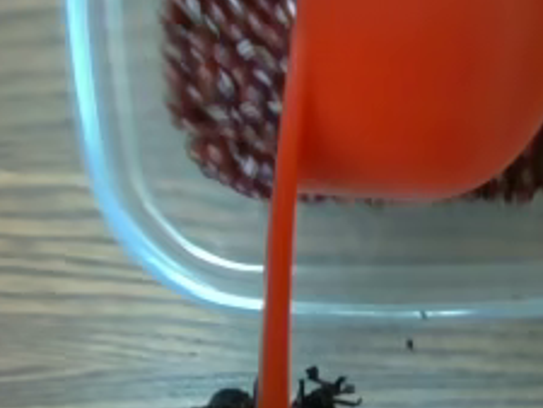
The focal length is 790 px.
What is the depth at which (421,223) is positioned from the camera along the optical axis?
0.819 ft

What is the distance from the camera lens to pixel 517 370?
259 millimetres

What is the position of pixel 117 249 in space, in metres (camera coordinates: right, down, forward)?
(-0.052, 0.015, 0.269)

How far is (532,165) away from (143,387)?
0.157 meters

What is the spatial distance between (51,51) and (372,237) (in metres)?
0.120

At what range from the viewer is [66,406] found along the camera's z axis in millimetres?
291

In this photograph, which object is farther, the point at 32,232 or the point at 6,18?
the point at 32,232

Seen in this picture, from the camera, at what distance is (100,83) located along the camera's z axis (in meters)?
0.175

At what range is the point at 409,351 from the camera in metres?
0.263

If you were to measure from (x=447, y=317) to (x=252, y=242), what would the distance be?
0.224ft

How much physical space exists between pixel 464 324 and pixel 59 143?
0.146 metres

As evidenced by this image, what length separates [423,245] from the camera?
0.826 ft

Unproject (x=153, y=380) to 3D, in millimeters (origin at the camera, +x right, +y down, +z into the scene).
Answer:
(-41, 61, 281)

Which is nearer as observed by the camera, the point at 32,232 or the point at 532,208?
the point at 532,208

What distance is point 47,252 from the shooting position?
274 millimetres

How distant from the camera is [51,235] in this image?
27.1cm

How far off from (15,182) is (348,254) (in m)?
0.115

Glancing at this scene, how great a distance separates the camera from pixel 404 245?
0.829ft

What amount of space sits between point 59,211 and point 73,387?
66 mm

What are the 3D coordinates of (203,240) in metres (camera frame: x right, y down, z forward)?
(-0.022, 0.012, 0.262)

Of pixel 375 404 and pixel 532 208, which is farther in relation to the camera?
pixel 375 404
